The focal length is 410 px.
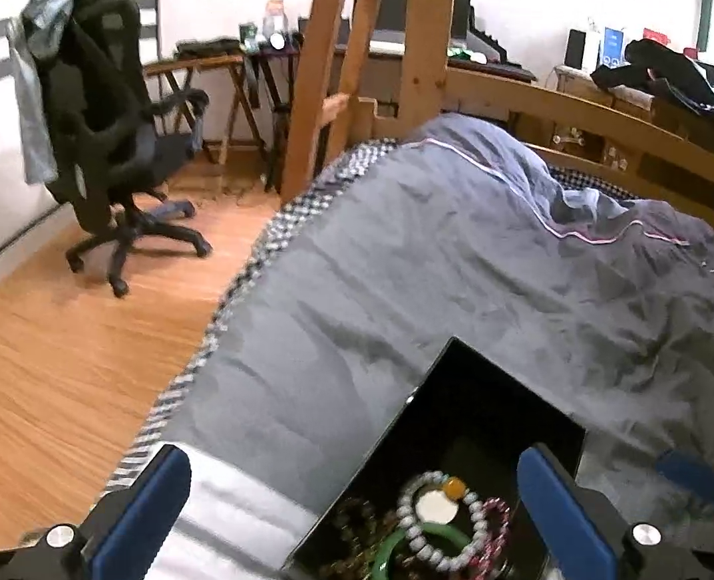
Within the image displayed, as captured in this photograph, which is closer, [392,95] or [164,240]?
[164,240]

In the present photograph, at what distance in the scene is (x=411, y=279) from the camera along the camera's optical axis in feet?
1.256

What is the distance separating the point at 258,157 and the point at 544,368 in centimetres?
217.0

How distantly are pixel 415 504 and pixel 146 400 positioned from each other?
937 mm

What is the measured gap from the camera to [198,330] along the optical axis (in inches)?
45.86

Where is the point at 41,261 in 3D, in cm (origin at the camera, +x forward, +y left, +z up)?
(144.3, 140.7, 17.8)

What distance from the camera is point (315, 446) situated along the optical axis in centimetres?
24.5

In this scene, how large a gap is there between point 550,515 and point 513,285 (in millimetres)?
347

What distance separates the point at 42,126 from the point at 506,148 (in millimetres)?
1189

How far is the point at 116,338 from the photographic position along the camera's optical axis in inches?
43.63

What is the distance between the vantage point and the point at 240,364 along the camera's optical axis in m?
0.275

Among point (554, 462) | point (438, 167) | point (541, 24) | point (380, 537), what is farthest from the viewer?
point (541, 24)

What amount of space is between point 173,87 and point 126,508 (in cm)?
225.8

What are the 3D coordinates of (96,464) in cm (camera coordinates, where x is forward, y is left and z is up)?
(77.3, 63.1, -39.8)

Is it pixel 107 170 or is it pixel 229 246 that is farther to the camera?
pixel 229 246

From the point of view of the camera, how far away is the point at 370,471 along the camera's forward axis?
0.802 ft

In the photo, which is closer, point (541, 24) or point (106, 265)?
point (106, 265)

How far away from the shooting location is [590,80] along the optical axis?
1.241 m

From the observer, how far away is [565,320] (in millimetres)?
378

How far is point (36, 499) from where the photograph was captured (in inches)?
25.82

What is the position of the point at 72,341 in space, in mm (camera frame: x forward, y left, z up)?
(1080, 912, -137)

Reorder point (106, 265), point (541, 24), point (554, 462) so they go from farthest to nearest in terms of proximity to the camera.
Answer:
point (541, 24) → point (106, 265) → point (554, 462)

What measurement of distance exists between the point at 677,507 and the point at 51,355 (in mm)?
1471
